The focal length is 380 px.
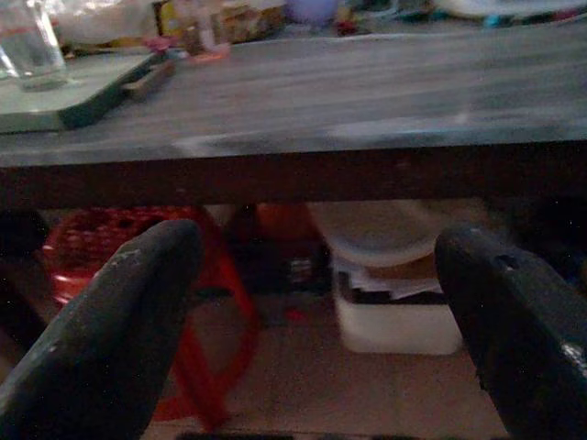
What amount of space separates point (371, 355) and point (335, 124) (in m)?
0.707

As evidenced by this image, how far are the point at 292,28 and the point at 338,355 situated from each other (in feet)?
2.426

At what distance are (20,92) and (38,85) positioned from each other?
23mm

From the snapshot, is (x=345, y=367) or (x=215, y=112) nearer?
(x=215, y=112)

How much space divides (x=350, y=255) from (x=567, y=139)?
50.8 centimetres

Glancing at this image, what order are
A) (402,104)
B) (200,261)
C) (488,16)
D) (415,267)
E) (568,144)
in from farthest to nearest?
(415,267), (488,16), (402,104), (568,144), (200,261)

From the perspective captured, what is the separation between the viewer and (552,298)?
0.066 metres

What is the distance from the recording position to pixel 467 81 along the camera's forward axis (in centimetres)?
40.5

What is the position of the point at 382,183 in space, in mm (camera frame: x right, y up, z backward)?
(79, 31, -348)

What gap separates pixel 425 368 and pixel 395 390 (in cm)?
9.3

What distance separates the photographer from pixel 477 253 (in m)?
0.084

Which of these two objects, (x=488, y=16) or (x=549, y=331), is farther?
(x=488, y=16)

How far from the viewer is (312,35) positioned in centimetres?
69.6

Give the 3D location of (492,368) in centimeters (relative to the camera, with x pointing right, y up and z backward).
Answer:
(3.9, -3.1, -7.4)

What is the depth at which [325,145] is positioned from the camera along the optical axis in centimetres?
32.8

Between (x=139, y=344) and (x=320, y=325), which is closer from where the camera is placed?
(x=139, y=344)

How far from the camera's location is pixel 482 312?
0.257ft

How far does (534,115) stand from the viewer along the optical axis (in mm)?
331

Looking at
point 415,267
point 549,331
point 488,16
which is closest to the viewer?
point 549,331

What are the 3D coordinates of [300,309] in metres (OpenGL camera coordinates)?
(0.005, -0.253, -1.019)

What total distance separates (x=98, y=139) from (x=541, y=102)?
1.432ft

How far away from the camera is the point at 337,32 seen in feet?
2.175

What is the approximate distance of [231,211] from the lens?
960 millimetres
